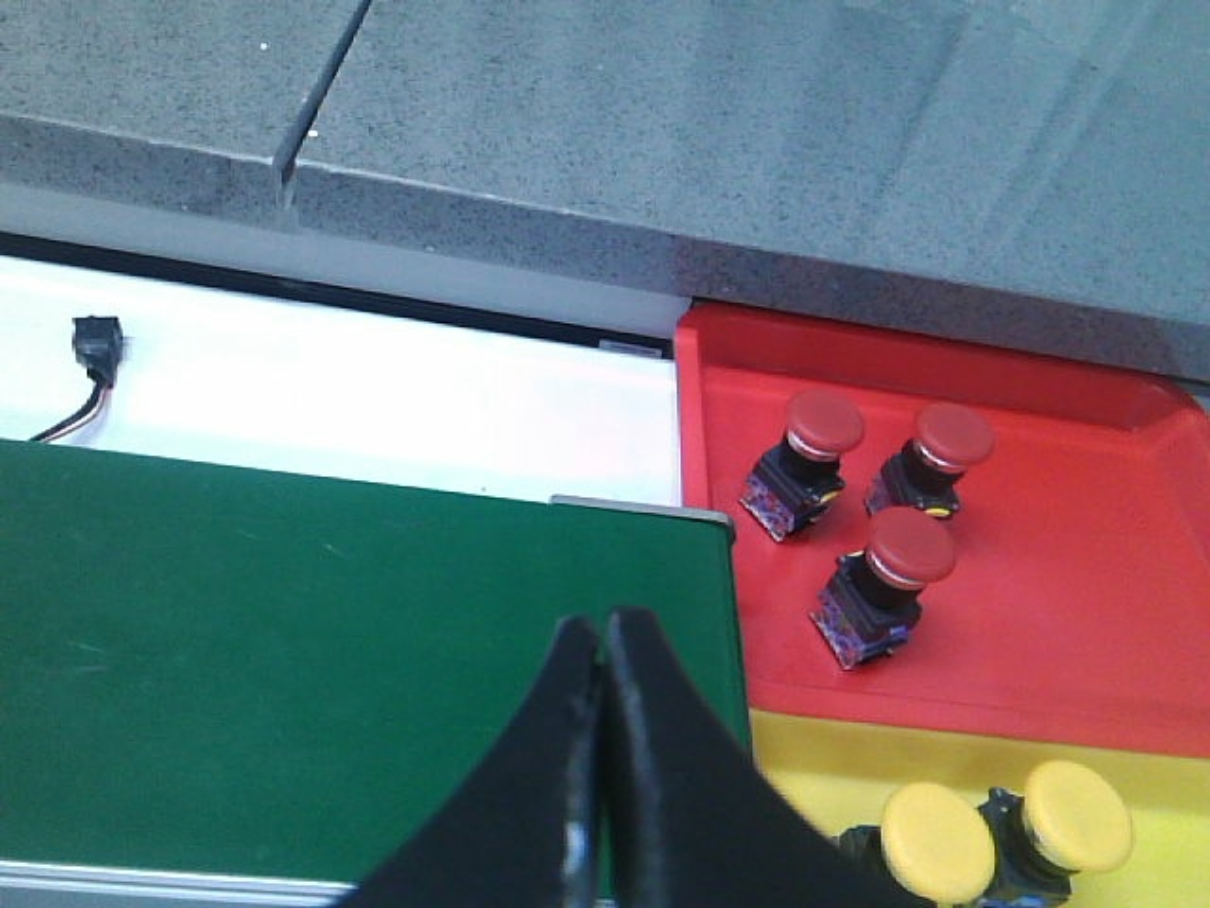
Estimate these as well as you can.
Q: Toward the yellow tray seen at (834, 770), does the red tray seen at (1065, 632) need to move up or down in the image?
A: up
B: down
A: B
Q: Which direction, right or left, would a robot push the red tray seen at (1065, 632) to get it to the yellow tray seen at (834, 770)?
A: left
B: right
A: A
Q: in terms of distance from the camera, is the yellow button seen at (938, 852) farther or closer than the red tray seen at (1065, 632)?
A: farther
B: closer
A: B
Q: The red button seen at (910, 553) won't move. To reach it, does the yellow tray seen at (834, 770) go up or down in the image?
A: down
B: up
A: B
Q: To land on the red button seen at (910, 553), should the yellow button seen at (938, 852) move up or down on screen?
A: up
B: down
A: A
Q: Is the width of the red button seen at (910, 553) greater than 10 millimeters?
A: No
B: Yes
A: B
